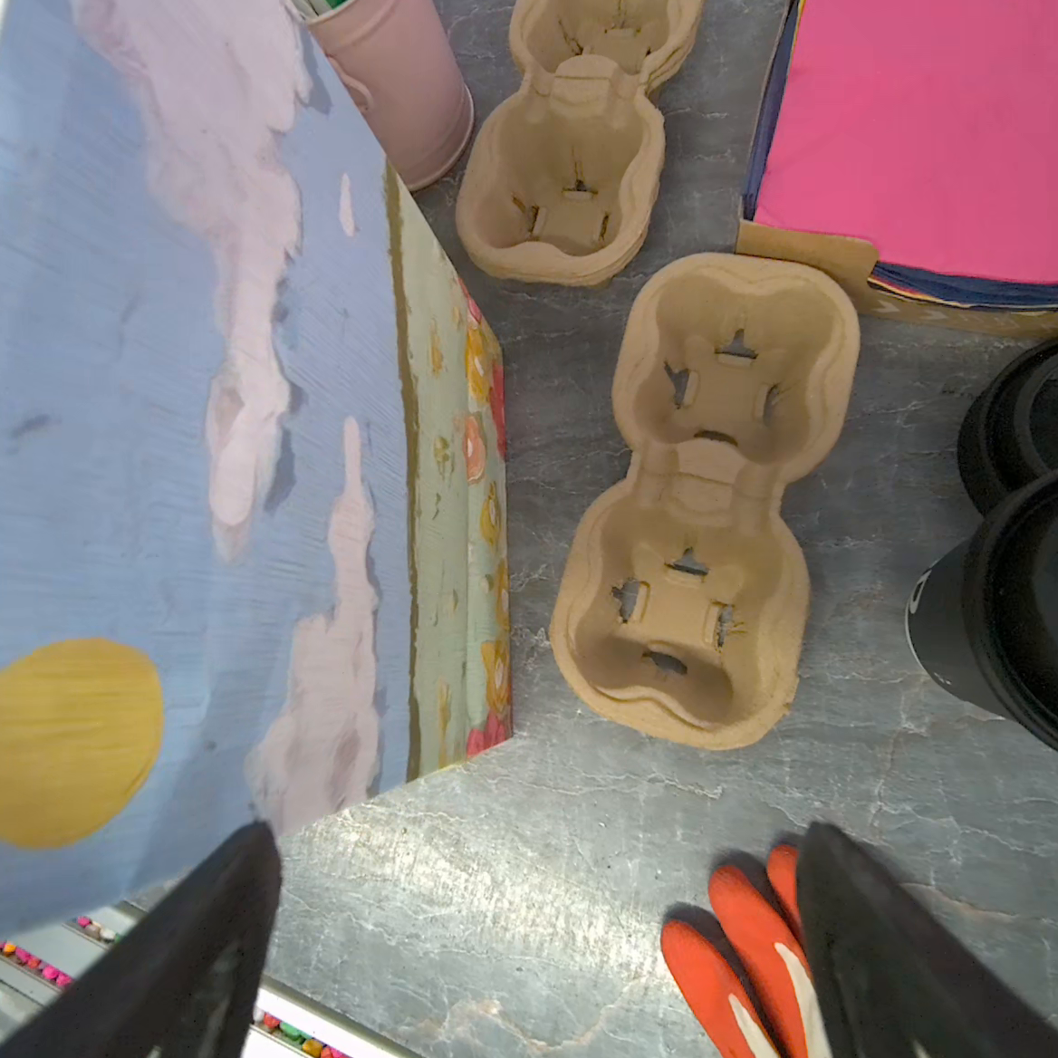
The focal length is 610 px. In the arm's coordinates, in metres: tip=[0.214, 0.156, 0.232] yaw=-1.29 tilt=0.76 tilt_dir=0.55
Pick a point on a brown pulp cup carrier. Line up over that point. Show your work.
Brown pulp cup carrier: pixel (679, 620)
Spot straight below the gripper: (640, 736)
Offset right in the image: about 0.023 m
Offset up in the image: about 0.053 m
Image right, in the arm's axes = (cos(yaw), sin(yaw)) = (cos(-1.29), sin(-1.29)) = (0.277, -0.961)
Image up, in the arm's axes = (-sin(yaw), cos(yaw)) = (0.961, 0.277)
Move = offset right * image right + offset up * image up = 0.023 * (0.277, -0.961) + 0.053 * (0.961, 0.277) = (0.057, -0.007) m
New position = tip + move = (0.214, 0.156) + (0.057, -0.007) = (0.271, 0.149) m
Distance to move = sqrt(0.057^2 + (-0.007)^2) = 0.057 m
Lined up before the move (within 0.02 m)? 0.057 >= 0.02, so no
